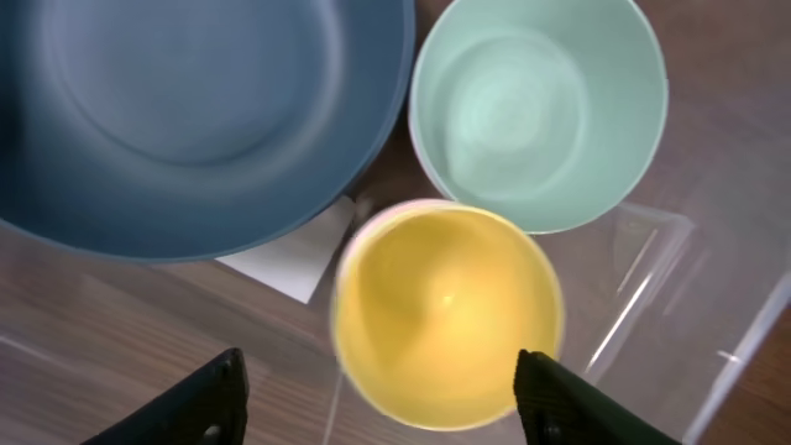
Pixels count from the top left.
How do I reposition the tool tip sideways and up or down so it's aimed at the pale green cup located at <537, 111>?
(1) 8 cm right; 3 cm up
(2) 8 cm right; 3 cm down
(3) 8 cm left; 3 cm down
(4) 8 cm left; 3 cm up
(1) 8 cm right; 3 cm up
The white label located at <291, 252> sits on which side of the fingers, left or right?
(1) left
(2) right
(1) left
What's the vertical misalignment between the gripper heading and the blue bowl located at <186, 111>, seen in the wrist cam?
(1) 4 cm up
(2) 4 cm down
(1) 4 cm up
Give the distance from the end effector fingertips to the container located at <692, 284>.
(1) 18 cm
(2) 28 cm
(2) 28 cm
How far in front of the tool tip does the white label located at <291, 252> sit along the gripper's axis, ignoring sideways offset?
(1) 29 cm
(2) 7 cm
(3) 3 cm
(4) 14 cm
(4) 14 cm
